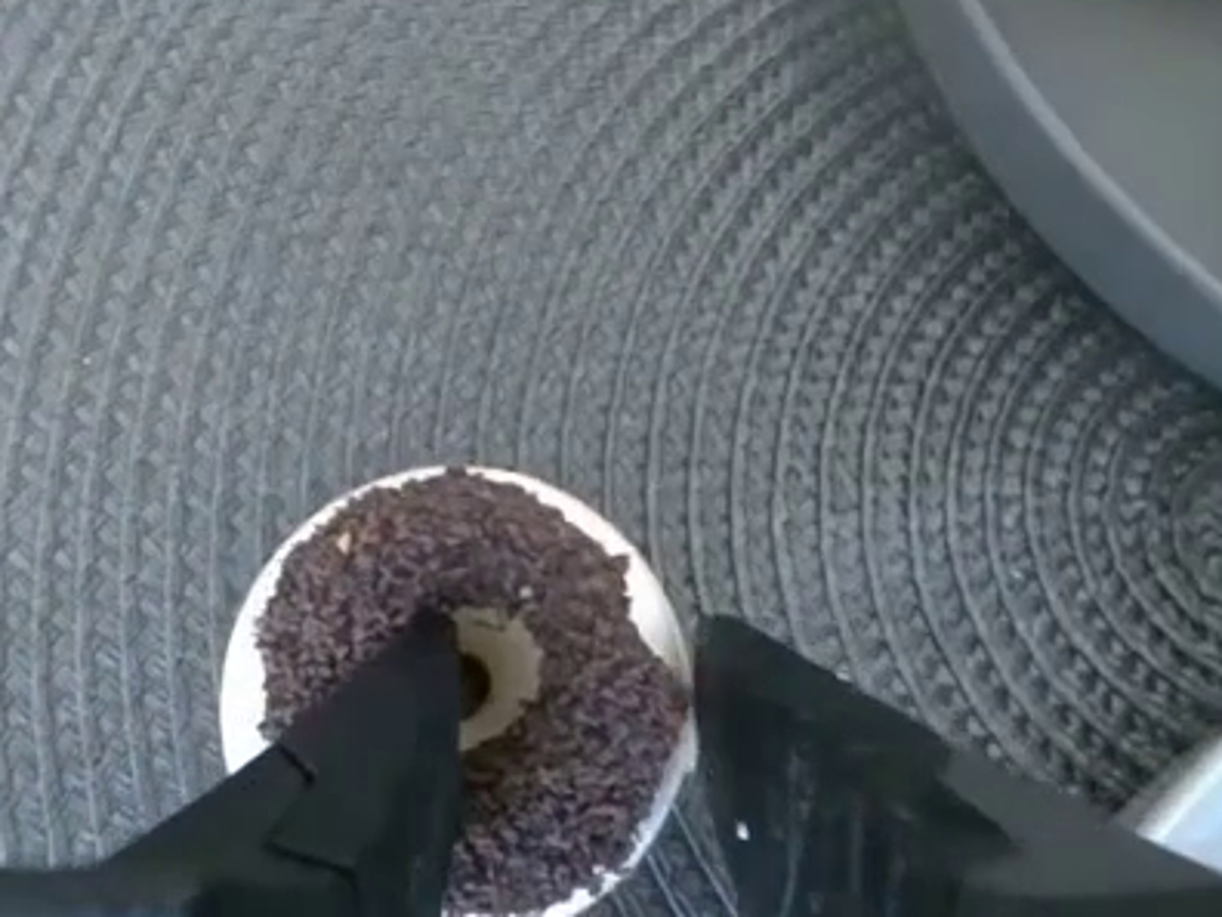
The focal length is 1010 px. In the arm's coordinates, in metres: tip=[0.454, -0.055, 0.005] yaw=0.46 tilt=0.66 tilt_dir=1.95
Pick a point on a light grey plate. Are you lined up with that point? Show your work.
Light grey plate: pixel (1127, 63)
Where the gripper would land if lowered straight down: (561, 677)
Error right in the image ≈ 0.079 m
Error up in the image ≈ 0.083 m
Image right, in the arm's axes = (cos(yaw), sin(yaw)) = (cos(0.46), sin(0.46)) = (0.896, 0.444)
Image up, in the arm's axes = (-sin(yaw), cos(yaw)) = (-0.444, 0.896)
Move = error right × image right + error up × image up = 0.079 × (0.896, 0.444) + 0.083 × (-0.444, 0.896) = (0.034, 0.109) m
Goal = tip + move = (0.454, -0.055) + (0.034, 0.109) = (0.488, 0.054) m
Length of the move = √(0.034² + 0.109²) = 0.114 m
Lined up (within 0.02 m)? 0.114 ≥ 0.02, so no
